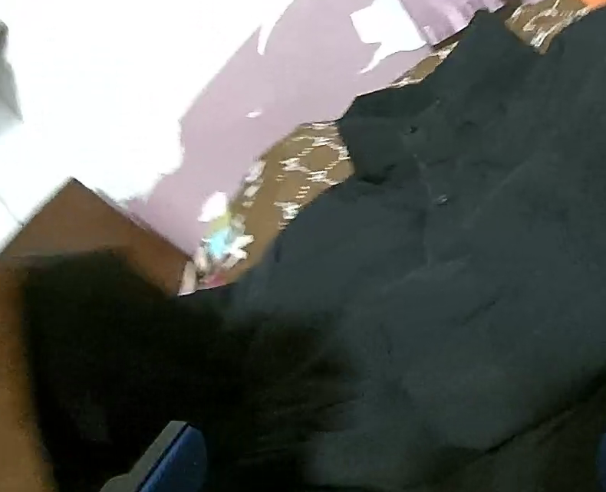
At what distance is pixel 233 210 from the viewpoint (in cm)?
97.7

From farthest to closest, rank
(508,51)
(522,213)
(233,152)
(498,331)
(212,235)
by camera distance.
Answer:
(233,152), (212,235), (508,51), (522,213), (498,331)

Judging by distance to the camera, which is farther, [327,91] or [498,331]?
[327,91]

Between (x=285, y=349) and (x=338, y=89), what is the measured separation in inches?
32.72

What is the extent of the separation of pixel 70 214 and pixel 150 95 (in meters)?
0.387

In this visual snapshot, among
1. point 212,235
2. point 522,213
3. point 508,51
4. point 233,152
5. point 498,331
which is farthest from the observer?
point 233,152

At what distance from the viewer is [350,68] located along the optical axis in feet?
3.353

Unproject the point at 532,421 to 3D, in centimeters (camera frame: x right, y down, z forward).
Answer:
(10.2, 8.0, 18.4)

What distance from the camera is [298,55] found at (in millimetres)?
1034

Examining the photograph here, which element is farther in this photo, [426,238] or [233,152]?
[233,152]

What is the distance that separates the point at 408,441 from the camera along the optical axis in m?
0.232

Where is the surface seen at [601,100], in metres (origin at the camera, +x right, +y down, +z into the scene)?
(0.181, -0.097, 0.242)

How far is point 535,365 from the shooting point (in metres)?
0.194

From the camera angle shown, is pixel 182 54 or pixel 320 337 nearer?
pixel 320 337

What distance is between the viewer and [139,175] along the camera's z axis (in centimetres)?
133.5

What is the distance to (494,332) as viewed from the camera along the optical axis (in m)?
0.220

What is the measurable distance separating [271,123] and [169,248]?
50.8cm

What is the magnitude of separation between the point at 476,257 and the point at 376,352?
8.3cm

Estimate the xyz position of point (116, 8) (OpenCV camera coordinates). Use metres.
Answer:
(-0.508, -0.610, 1.039)

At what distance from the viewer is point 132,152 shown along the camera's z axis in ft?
4.248

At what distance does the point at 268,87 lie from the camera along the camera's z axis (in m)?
1.097

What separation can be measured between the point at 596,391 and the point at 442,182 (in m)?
0.276

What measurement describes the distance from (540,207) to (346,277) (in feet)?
0.623
